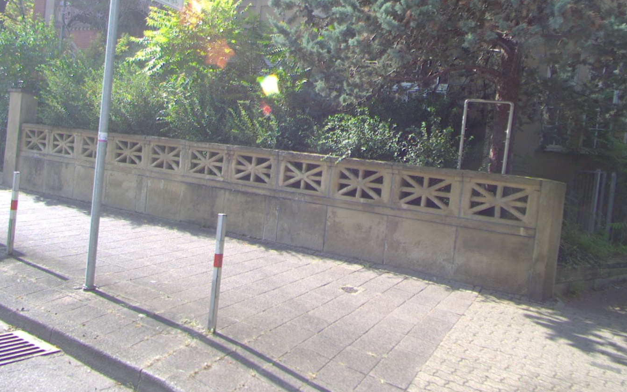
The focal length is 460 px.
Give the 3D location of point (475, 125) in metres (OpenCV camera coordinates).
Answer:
(3.31, -1.40, 9.40)

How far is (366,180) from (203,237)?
2.61 meters

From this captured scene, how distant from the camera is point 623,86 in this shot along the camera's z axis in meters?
6.62

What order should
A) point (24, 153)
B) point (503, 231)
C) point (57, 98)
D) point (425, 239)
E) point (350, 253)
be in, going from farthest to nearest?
point (24, 153) > point (57, 98) > point (350, 253) > point (425, 239) > point (503, 231)

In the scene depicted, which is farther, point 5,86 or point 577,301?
point 5,86

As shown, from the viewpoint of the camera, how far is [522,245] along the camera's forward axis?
18.6ft

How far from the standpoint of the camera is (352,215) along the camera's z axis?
6.61 metres

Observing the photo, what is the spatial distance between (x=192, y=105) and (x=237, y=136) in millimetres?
1488

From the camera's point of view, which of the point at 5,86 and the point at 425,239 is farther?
the point at 5,86

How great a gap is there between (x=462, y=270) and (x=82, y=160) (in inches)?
291

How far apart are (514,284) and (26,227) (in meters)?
6.71

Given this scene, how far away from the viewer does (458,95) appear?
853 cm

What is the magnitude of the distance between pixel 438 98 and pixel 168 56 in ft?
18.1

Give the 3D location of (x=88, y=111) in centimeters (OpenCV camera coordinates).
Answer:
(-452, -163, 927)

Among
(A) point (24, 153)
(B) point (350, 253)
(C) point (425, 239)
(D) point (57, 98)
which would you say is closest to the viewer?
(C) point (425, 239)

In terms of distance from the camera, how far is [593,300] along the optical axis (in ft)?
19.5

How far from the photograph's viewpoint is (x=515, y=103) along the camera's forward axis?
6.48 m

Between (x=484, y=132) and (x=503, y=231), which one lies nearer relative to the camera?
(x=503, y=231)

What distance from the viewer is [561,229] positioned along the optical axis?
18.2ft

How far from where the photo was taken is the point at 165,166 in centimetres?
822

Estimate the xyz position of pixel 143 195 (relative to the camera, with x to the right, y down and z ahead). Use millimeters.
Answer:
(-3069, -19, 8395)

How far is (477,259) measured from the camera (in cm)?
590

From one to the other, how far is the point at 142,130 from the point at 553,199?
6997mm
